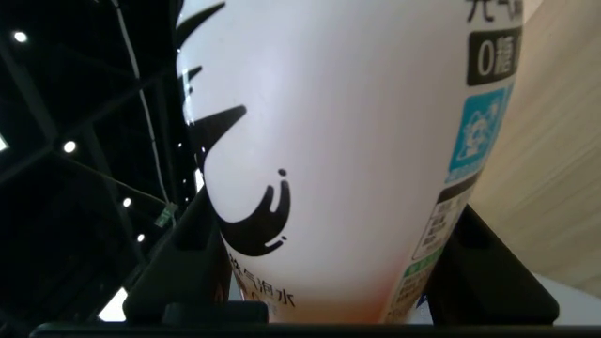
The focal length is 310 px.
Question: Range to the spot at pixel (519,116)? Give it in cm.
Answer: About 27.0 cm

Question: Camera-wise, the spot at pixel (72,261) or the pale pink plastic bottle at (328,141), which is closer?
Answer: The pale pink plastic bottle at (328,141)

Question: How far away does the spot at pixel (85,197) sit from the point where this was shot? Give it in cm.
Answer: About 326.2 cm

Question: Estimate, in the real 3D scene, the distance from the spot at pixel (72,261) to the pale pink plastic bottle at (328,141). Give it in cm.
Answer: About 426.3 cm

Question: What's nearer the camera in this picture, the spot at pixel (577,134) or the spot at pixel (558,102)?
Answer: The spot at pixel (577,134)

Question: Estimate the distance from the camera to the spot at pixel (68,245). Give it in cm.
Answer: About 325.5 cm

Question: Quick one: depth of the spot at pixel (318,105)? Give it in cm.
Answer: About 5.3 cm

